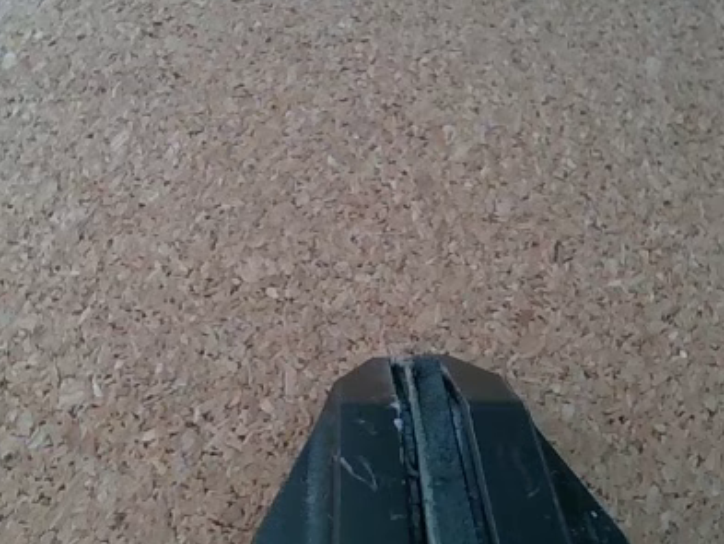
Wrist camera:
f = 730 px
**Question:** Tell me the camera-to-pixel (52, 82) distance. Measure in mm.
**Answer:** About 144 mm.

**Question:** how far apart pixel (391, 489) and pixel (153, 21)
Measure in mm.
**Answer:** About 121 mm, straight-line.

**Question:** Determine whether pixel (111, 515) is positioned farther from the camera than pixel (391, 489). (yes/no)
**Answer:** Yes

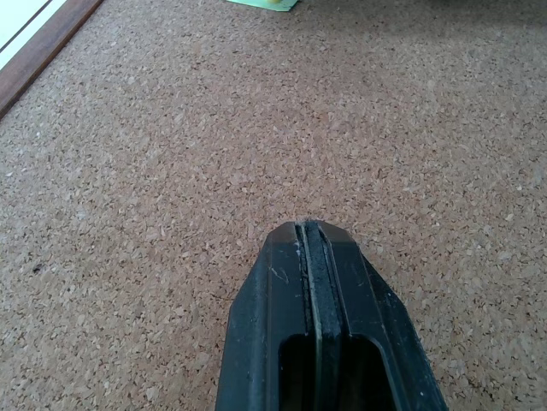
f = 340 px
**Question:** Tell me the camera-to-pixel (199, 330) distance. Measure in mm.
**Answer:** About 96 mm.

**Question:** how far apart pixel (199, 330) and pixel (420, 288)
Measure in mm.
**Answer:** About 65 mm, straight-line.

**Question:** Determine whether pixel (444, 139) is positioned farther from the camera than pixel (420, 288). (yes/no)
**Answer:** Yes

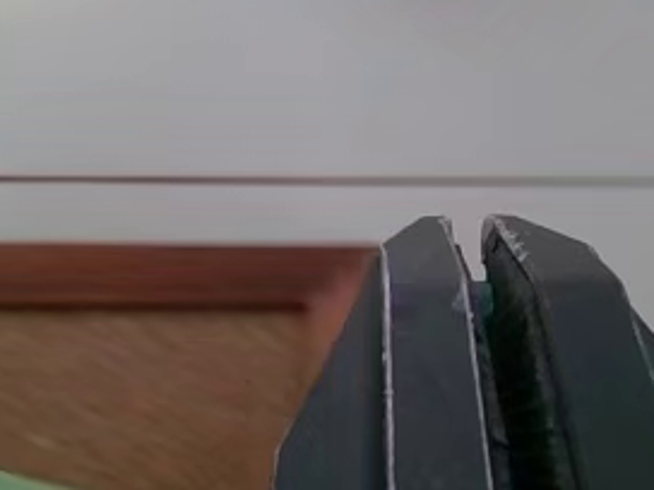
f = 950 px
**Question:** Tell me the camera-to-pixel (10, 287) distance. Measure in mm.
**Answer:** About 206 mm.

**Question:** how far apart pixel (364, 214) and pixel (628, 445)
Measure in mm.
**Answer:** About 179 mm, straight-line.

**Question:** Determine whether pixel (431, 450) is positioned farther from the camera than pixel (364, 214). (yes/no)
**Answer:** No

